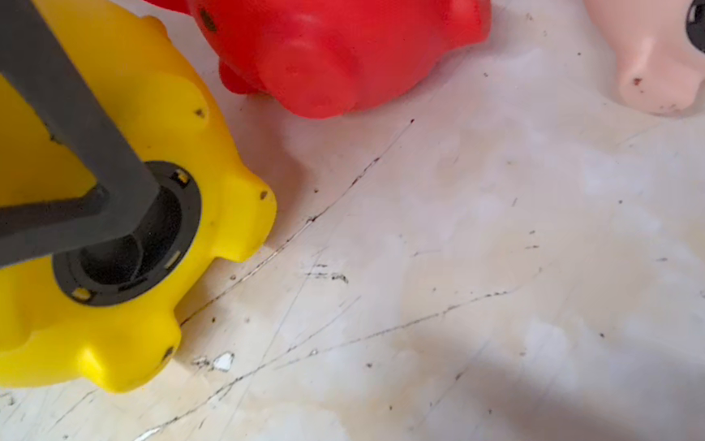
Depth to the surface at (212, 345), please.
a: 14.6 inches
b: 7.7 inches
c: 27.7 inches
b
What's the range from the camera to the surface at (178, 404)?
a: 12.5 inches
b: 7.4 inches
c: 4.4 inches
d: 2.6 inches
b
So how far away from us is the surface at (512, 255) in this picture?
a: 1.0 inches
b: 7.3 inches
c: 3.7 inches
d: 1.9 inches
b
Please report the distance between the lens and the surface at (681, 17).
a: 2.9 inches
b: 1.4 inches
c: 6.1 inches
c
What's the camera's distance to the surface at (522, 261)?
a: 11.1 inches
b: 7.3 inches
b
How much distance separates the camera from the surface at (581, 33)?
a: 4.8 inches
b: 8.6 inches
b
